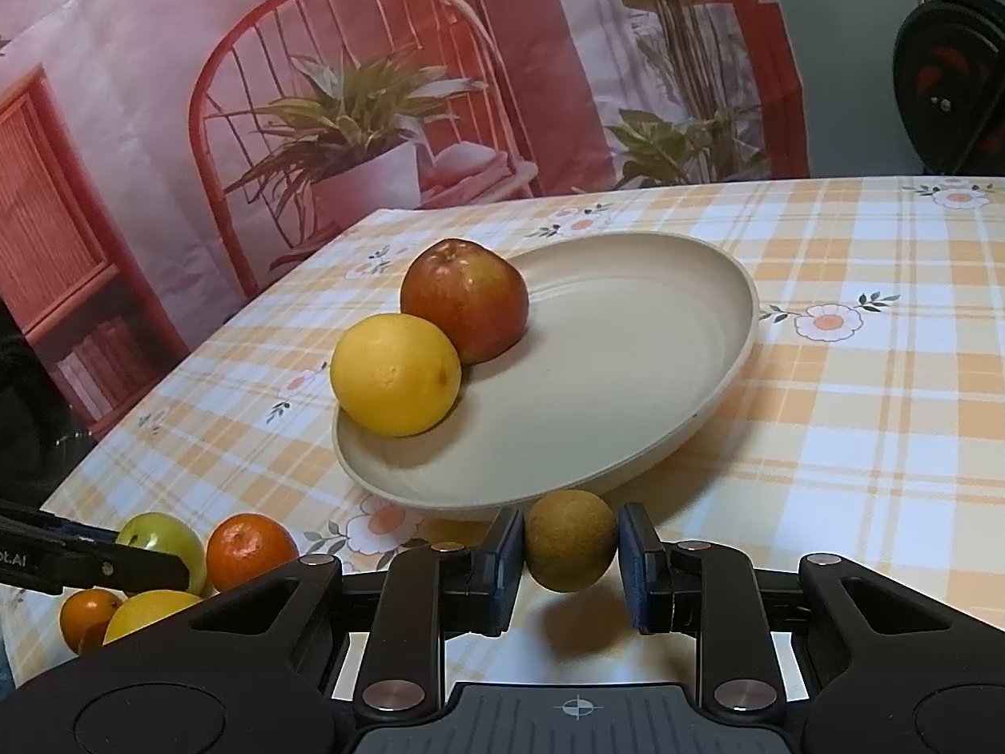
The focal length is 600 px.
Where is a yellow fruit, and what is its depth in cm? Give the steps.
Position in the image: (395, 367)
Endpoints: (395, 313), (395, 436)
Apparent size = 436 - 313 = 123 px
Real size ≈ 5.3 cm
Depth = focal length × real size / apparent size = 600 × 5.3 / 123 = 25.9 cm
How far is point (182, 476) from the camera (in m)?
0.323
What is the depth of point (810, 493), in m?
0.181
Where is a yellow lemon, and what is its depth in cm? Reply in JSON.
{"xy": [150, 606], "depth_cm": 15.2}
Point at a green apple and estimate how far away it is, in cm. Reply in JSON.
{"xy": [155, 530], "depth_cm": 21.2}
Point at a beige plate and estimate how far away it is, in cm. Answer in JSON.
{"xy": [640, 331], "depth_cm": 27.9}
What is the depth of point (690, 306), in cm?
27.8
